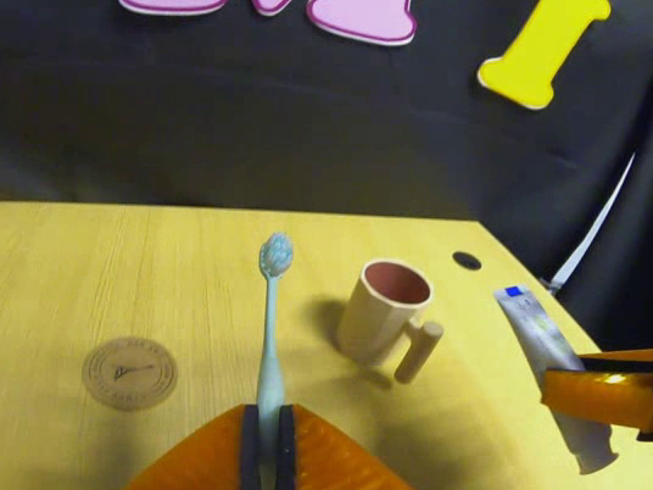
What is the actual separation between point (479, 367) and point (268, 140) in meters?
0.43

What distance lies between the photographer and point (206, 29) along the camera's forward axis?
36.7cm

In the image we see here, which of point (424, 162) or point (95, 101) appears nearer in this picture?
point (95, 101)

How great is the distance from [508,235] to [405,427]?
1.974ft

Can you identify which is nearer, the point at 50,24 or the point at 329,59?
the point at 50,24

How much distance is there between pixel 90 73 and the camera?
35.4cm

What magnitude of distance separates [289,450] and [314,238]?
47.9cm

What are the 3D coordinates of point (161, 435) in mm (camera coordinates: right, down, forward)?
(-128, 179, 262)

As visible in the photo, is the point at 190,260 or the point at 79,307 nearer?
the point at 79,307

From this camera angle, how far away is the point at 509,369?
42.1 cm

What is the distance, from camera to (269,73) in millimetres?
438

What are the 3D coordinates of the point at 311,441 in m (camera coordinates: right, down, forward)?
(-0.003, 0.073, 0.112)

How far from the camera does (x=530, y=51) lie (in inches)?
19.42

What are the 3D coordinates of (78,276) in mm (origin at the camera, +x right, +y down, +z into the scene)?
(-287, 43, 387)

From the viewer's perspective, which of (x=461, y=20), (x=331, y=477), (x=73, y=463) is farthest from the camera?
(x=461, y=20)

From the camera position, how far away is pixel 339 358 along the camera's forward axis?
38.6 centimetres

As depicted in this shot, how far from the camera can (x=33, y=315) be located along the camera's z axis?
31.8cm

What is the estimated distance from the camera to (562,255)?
0.89m

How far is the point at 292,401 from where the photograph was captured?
32.8cm

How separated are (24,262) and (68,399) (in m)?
0.23

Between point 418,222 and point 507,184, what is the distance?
199 mm

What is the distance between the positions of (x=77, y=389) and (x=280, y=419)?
256mm

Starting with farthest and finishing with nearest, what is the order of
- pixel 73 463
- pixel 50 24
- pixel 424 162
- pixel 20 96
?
1. pixel 424 162
2. pixel 20 96
3. pixel 50 24
4. pixel 73 463
